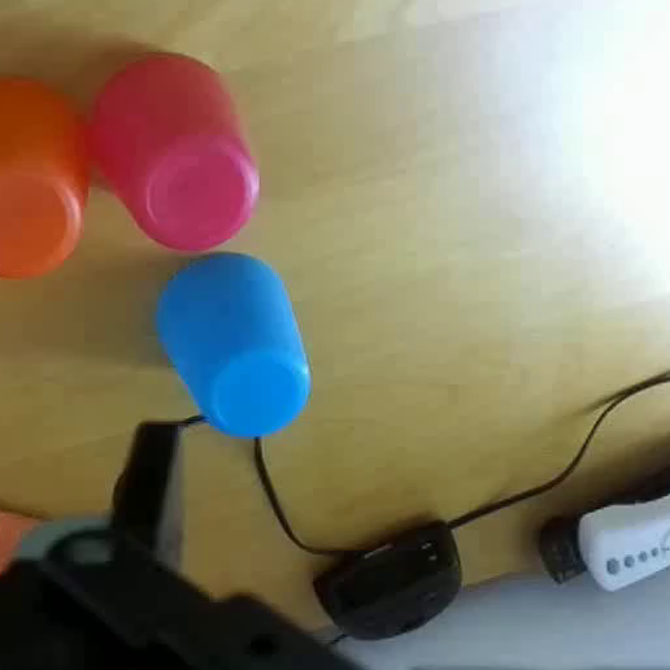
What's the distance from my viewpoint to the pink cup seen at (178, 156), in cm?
39.0
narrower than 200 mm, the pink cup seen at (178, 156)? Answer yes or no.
yes
